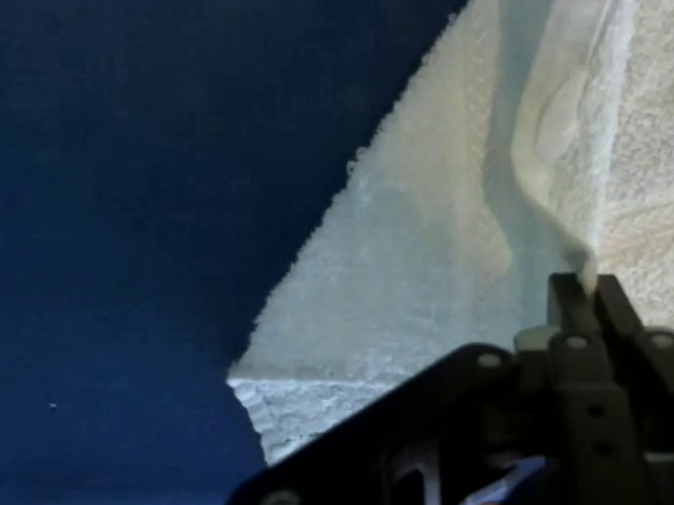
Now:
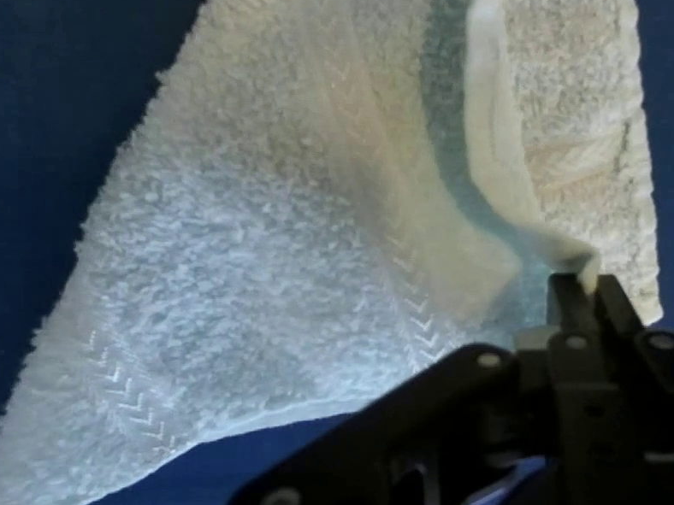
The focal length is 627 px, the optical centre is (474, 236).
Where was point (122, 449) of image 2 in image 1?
hidden
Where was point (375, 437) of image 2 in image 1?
on the gripper
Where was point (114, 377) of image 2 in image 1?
hidden
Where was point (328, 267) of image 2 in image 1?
hidden
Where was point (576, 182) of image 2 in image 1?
out of view
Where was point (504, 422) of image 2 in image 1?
on the gripper
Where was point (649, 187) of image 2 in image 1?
out of view
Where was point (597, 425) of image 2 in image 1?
on the gripper
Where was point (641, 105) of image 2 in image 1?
out of view
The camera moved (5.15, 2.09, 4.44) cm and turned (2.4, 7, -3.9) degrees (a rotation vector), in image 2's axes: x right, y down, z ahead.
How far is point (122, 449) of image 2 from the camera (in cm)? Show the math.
Match in image 1: hidden, so can't triangulate
Depth ≈ 19.0 cm
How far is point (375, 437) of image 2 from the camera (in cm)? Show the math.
Match in image 1: it moves with the camera, so can't triangulate
Depth ≈ 9.8 cm
